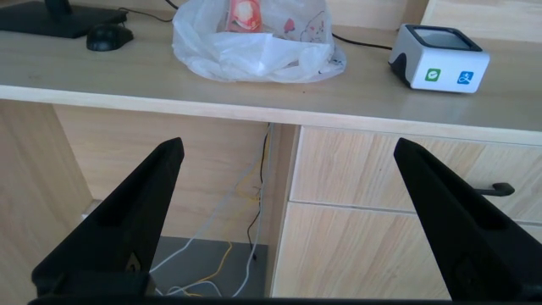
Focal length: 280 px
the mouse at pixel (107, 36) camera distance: 43 cm
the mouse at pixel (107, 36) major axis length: 7 cm
